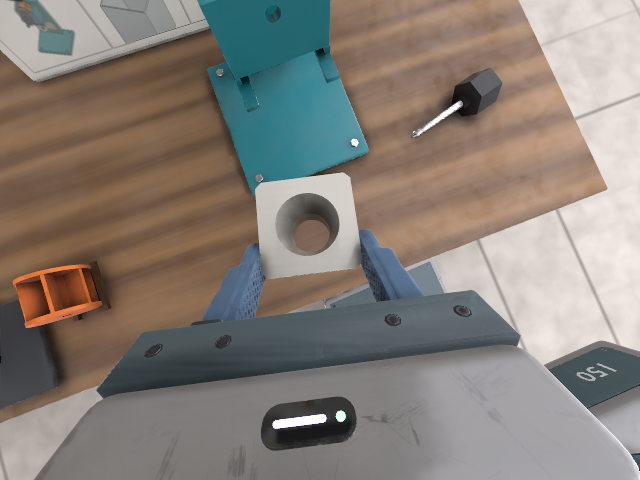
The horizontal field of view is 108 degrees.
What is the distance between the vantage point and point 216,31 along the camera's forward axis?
5.18 inches

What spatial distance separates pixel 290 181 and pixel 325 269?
0.207 feet

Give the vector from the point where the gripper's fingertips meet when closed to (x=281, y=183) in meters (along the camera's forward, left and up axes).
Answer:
(-0.008, 0.020, 0.044)

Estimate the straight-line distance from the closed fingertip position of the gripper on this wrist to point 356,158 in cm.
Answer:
16.9

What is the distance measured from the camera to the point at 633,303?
1068 millimetres

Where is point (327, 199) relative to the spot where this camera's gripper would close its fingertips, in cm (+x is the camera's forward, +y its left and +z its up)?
(-1.1, -1.1, 3.3)

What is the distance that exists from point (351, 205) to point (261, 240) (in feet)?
0.205

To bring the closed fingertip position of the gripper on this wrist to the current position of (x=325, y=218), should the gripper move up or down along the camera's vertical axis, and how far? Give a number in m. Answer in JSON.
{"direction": "up", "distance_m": 0.023}

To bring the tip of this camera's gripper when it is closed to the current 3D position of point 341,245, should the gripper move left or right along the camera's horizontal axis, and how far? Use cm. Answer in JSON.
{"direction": "right", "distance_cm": 2.0}

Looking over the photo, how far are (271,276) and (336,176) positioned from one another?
7.8 cm

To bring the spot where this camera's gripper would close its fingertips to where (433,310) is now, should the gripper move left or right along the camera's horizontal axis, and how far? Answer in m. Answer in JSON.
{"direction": "right", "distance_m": 0.041}

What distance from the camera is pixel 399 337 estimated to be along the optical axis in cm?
6.3

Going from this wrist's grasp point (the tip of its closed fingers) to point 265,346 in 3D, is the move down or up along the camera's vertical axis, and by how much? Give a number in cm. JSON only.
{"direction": "down", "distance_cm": 2.4}

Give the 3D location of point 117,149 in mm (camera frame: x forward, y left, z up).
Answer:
(289, 252, 113)

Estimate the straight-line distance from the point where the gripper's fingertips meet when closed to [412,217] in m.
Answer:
0.169

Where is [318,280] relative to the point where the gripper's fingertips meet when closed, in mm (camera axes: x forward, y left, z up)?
(112, -4, -42)

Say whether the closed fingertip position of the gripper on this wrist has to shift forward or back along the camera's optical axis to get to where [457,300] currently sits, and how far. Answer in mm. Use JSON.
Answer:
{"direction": "back", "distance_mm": 91}

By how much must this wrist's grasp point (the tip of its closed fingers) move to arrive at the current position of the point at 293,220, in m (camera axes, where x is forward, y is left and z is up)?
(0.014, 0.014, 0.021)

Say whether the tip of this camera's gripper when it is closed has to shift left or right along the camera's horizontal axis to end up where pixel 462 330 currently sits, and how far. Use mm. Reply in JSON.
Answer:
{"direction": "right", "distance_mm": 45}

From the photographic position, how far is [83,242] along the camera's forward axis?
0.924ft
